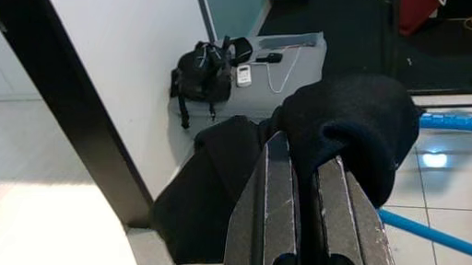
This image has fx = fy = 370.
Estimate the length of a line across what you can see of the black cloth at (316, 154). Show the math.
Physical span ≈ 10.6 cm
Endpoints: (152, 213), (417, 119)
Span in pixels = √((417 - 152)² + (213 - 119)²) = 281 px
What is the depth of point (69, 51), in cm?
92.0
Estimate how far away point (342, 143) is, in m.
0.092
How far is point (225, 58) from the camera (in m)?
1.272
